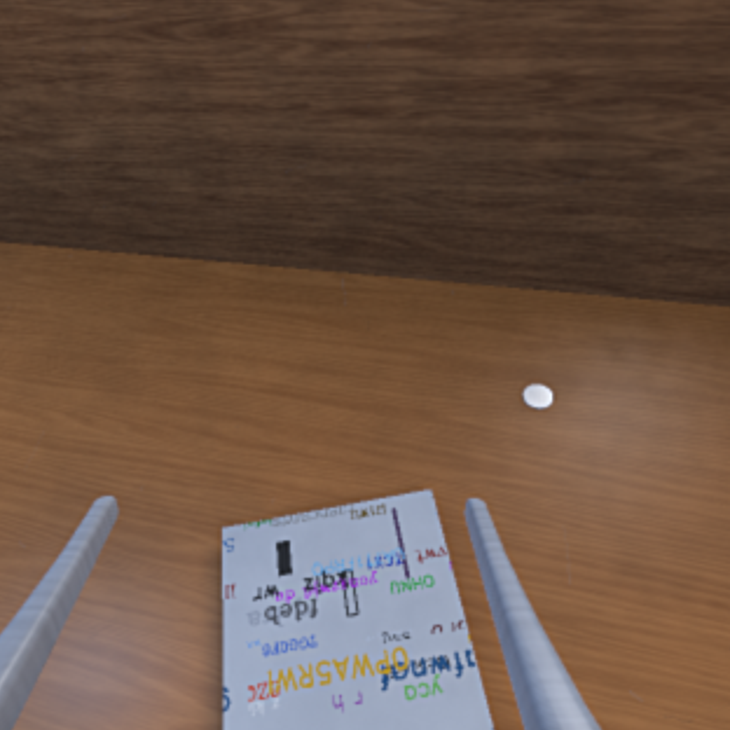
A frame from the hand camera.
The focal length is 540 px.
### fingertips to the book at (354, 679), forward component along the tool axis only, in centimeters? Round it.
8 centimeters forward.

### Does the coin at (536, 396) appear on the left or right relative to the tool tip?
The coin at (536, 396)? right.

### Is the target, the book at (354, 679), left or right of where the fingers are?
For the book at (354, 679), it's right.

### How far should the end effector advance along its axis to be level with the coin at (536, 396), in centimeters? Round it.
About 24 centimeters.

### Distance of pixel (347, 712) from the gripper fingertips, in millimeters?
My estimate: 215 millimeters.

